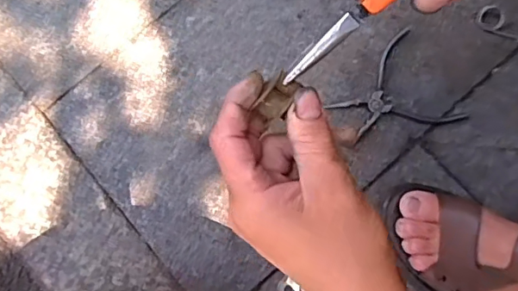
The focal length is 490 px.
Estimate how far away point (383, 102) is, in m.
0.553
